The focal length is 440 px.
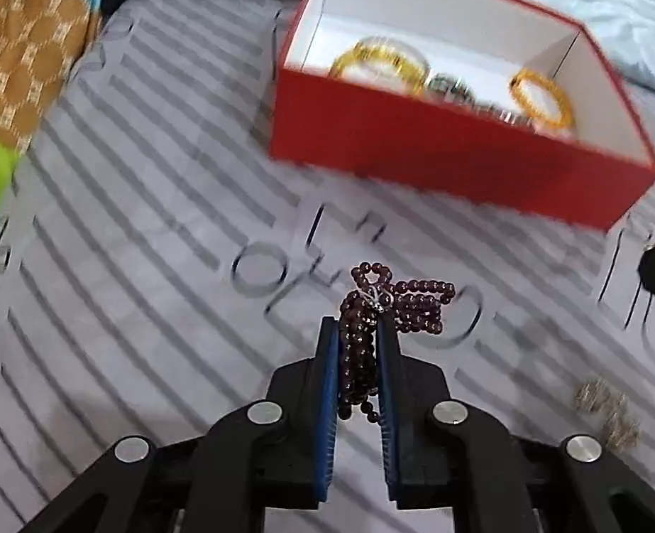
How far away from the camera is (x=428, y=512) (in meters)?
0.162

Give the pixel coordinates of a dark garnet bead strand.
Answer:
(364, 357)

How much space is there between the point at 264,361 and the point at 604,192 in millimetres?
211

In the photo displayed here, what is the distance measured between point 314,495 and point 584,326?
209 mm

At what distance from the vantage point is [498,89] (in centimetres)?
31.0

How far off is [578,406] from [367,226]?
0.487 feet

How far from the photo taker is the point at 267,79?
0.880ft

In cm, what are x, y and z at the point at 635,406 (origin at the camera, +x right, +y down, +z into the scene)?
(17.2, 8.7, 19.5)

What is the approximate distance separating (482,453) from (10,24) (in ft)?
1.355

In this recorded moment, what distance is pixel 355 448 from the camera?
6.78 inches

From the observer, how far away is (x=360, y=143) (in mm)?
216

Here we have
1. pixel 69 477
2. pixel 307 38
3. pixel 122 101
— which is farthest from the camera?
pixel 307 38

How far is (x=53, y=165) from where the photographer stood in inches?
8.14

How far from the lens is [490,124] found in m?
0.190

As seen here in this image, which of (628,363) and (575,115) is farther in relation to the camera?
(575,115)

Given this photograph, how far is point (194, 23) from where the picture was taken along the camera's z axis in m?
0.290

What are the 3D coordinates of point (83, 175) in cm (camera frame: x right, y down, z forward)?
(-13.4, -4.6, 20.8)
